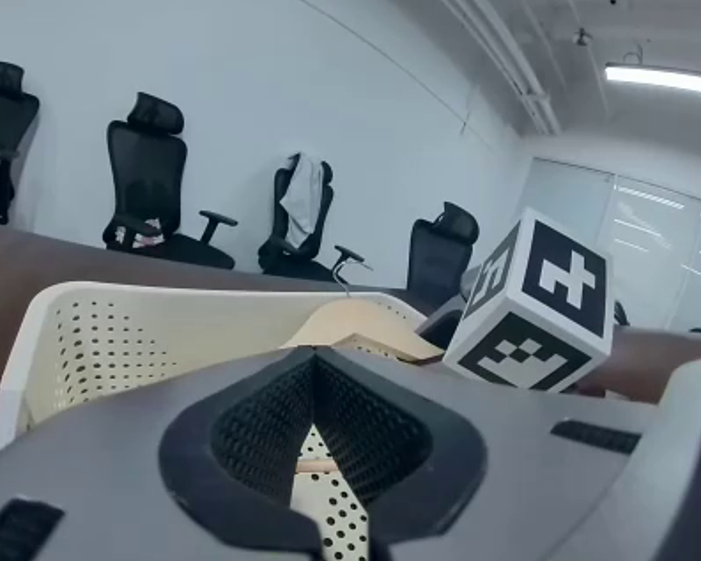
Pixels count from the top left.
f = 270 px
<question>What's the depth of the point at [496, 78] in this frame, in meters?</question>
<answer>Looks like 2.466 m.</answer>
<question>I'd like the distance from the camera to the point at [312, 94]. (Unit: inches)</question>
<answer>58.7 in.</answer>
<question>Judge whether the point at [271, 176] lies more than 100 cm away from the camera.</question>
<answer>yep</answer>
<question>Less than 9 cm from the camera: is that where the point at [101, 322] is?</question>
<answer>nope</answer>
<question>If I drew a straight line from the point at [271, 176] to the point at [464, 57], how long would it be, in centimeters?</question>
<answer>Somewhere around 237.6 cm.</answer>
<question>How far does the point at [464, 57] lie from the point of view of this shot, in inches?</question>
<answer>I'd say 81.4 in.</answer>
